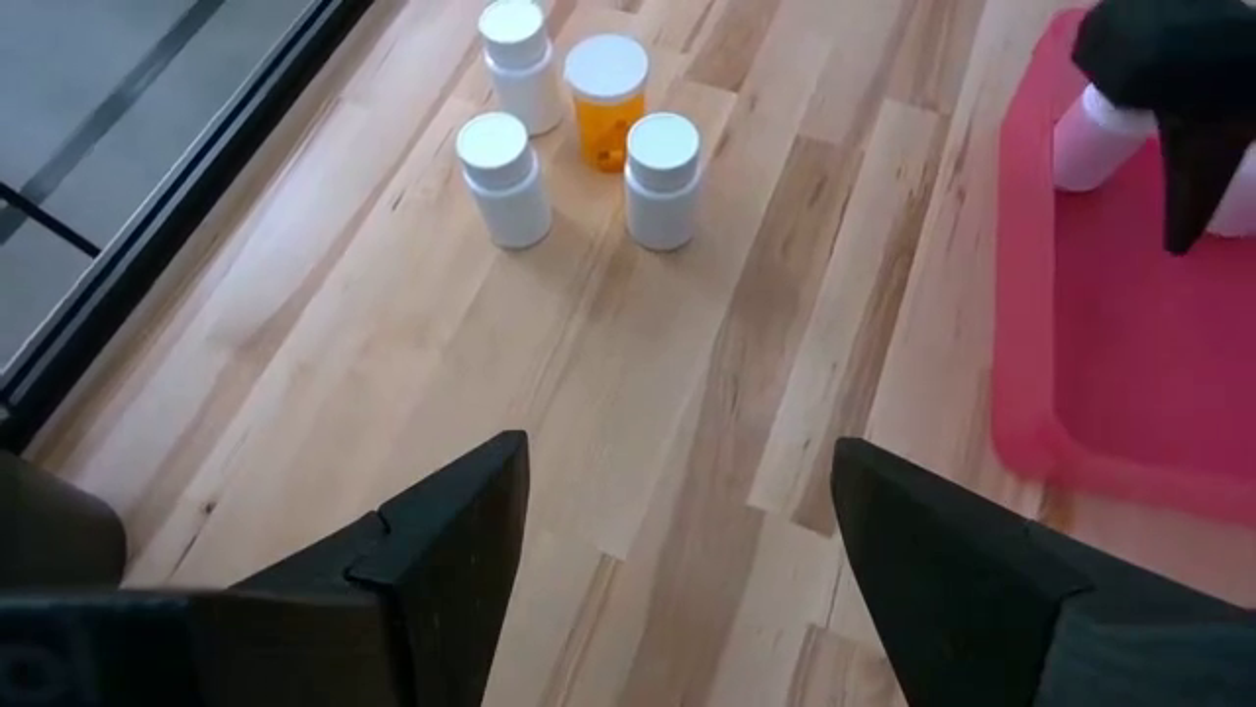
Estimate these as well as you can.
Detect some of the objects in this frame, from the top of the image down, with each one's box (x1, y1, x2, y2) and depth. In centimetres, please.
white pill bottle: [479, 0, 565, 136], 34.6 cm
red plastic tray: [993, 10, 1256, 524], 33.2 cm
orange pill bottle: [565, 33, 650, 173], 33.4 cm
white pill bottle: [624, 112, 703, 251], 30.7 cm
white pill bottle: [455, 112, 553, 249], 31.0 cm

